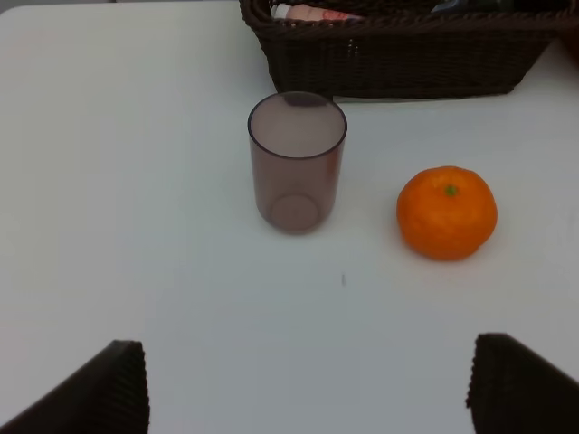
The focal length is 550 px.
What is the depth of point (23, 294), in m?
0.407
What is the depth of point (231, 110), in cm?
52.6
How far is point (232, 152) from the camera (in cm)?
49.5
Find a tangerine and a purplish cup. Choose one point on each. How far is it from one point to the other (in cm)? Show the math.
Tangerine: at (448, 212), depth: about 40.1 cm
Purplish cup: at (298, 162), depth: about 36.9 cm
Offset in the image plane: about 11.5 cm
Depth offset = 40.1 - 36.9 = 3.2 cm
Distance = sqrt(offset in the image plane^2 + depth offset^2) = sqrt(11.5^2 + 3.2^2) = 11.9 cm
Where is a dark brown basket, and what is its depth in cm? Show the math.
Location: (407, 63)
Opposite edges: (261, 49), (545, 49)
Apparent size = 545 - 261 = 284 px
Actual size: about 24.8 cm
Distance from the camera = focal length * actual size / apparent size = 550 * 24.8 / 284 = 48.0 cm
